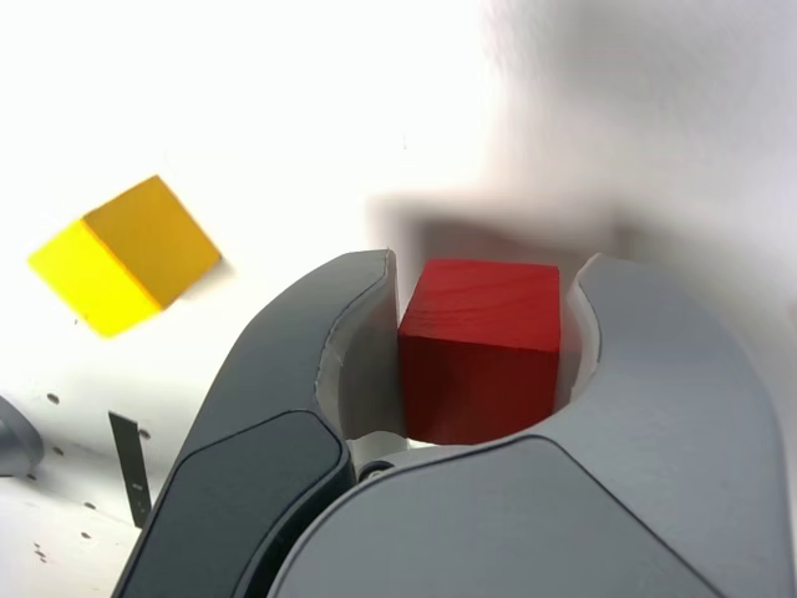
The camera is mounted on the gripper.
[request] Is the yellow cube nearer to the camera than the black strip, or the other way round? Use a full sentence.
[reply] Depth-wise, of the black strip and the yellow cube, the nearer is the yellow cube.
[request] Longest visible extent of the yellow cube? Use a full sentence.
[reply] The estimate for the length of the yellow cube is 2 inches.
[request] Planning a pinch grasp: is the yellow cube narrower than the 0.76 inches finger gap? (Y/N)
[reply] N.
